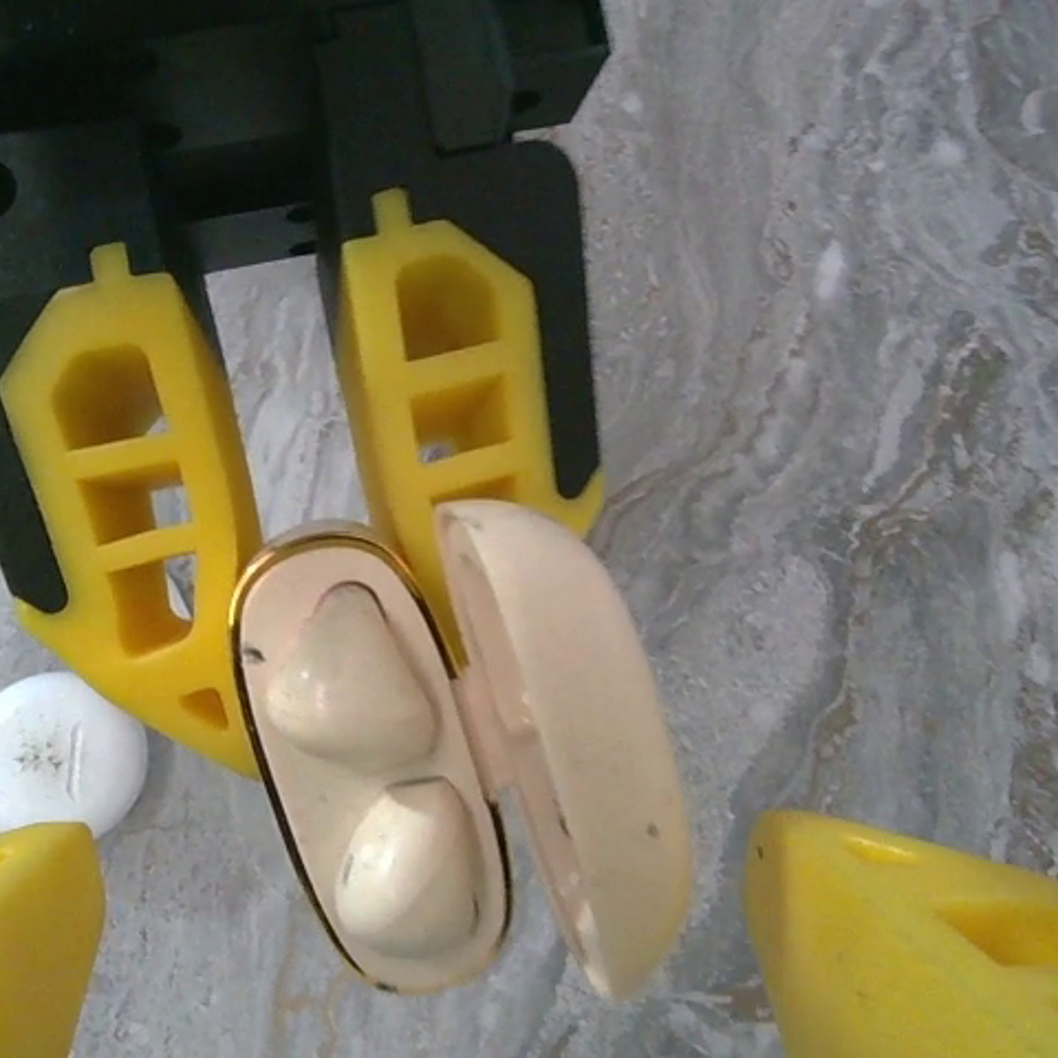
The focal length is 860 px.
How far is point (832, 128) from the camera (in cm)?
39.9
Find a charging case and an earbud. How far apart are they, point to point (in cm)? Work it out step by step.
Charging case: at (393, 743), depth ≈ 8.4 cm
Earbud: at (406, 882), depth ≈ 8.3 cm
Offset across the image ≈ 1.3 cm
Depth offset = 8.4 − 8.3 = 0.1 cm
Total distance = √(offset across the image² + depth offset²) = √(1.3² + 0.1²) = 1.3 cm
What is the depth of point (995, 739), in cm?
33.7
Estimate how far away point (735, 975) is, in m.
0.288
